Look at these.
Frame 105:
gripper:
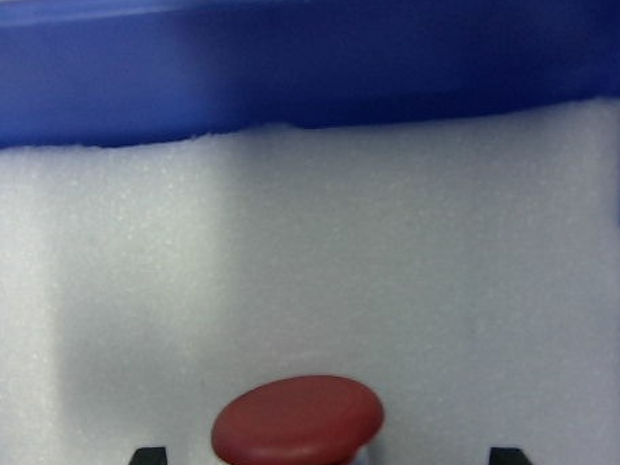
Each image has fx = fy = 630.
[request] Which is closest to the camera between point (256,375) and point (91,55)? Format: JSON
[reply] {"estimate": "point (91,55)"}
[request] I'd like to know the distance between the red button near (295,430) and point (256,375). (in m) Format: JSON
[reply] {"estimate_m": 0.033}
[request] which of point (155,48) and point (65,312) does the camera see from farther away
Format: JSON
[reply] {"estimate": "point (65,312)"}
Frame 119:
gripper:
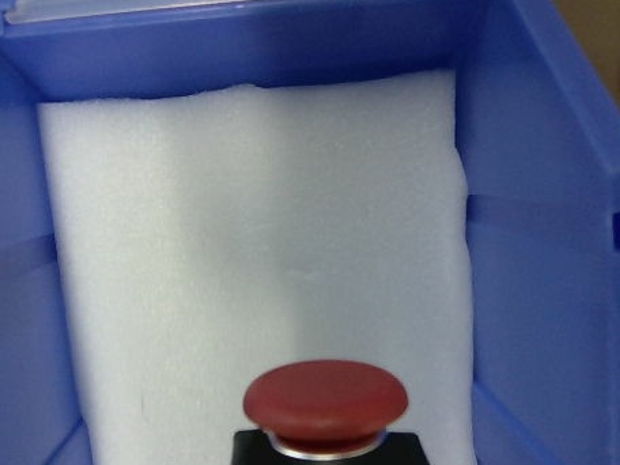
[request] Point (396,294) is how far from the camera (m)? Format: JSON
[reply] {"estimate_m": 0.252}
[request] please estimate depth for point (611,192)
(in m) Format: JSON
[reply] {"estimate_m": 0.167}
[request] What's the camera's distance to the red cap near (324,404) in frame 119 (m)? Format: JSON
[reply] {"estimate_m": 0.145}
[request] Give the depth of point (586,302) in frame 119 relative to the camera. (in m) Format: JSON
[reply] {"estimate_m": 0.182}
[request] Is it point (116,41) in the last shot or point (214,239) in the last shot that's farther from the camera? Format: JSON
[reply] {"estimate": "point (214,239) in the last shot"}
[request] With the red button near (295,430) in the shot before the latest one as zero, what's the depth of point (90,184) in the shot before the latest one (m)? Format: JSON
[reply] {"estimate_m": 0.023}
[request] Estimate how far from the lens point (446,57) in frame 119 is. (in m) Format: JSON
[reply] {"estimate_m": 0.240}
